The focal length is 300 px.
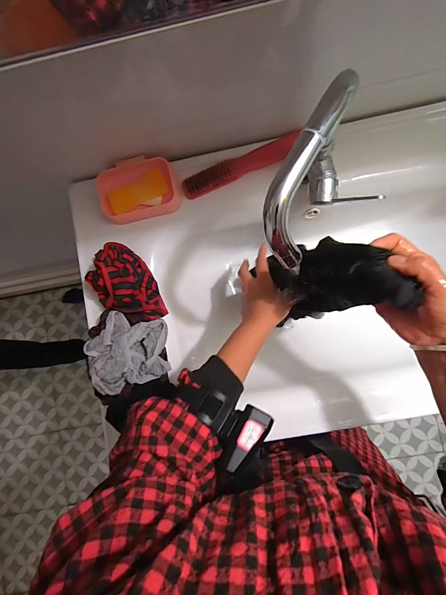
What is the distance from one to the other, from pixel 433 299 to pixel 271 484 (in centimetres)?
22.1

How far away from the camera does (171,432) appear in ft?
0.986

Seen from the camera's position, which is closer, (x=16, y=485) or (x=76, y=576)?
(x=76, y=576)

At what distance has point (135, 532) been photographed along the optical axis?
218mm

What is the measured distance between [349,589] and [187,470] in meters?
0.149

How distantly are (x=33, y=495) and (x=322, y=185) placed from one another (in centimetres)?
152.4

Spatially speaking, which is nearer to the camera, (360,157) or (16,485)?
(360,157)

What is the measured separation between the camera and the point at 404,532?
8.46 inches

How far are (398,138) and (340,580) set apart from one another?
570mm

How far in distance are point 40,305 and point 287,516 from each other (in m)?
0.439

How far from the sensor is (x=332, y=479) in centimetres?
27.2

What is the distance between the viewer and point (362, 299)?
29.8 cm

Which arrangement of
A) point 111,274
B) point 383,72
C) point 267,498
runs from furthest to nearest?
point 383,72
point 111,274
point 267,498

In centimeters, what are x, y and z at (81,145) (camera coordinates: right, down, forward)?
(-24.0, -25.7, 51.1)

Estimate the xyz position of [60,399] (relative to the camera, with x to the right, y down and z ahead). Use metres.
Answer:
(-0.687, 0.431, 1.271)

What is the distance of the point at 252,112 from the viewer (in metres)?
0.578

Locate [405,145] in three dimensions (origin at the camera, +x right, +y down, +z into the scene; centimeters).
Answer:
(29.7, -24.7, 48.9)

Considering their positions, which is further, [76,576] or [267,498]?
[267,498]

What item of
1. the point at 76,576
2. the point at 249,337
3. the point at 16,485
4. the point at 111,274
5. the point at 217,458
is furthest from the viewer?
the point at 16,485

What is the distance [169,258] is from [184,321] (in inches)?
4.48

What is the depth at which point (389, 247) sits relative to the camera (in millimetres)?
294

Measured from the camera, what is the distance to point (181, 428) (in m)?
0.300

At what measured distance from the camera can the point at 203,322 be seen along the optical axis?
0.565m
